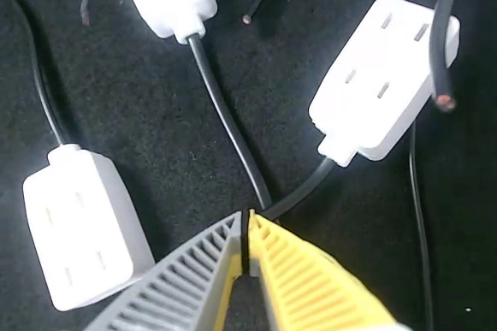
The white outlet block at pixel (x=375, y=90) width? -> 0.03 m
